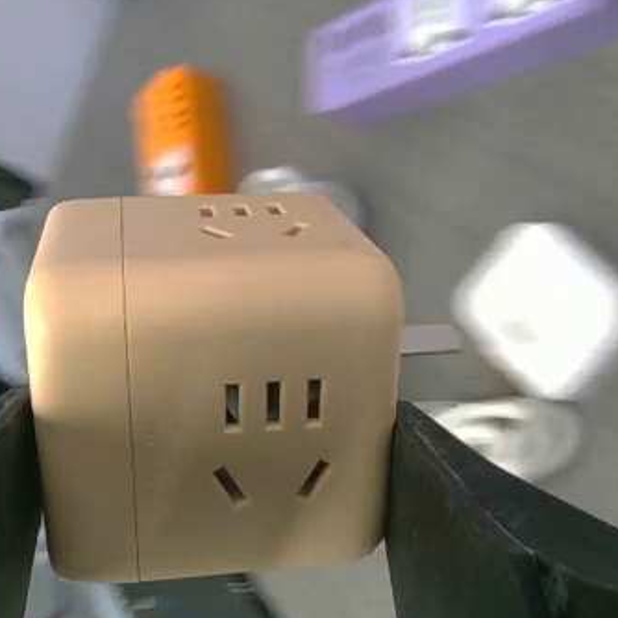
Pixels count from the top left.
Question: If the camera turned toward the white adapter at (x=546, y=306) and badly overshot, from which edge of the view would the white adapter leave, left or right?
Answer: left

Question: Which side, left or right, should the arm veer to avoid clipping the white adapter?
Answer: left

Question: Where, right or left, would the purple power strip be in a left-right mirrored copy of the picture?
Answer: left

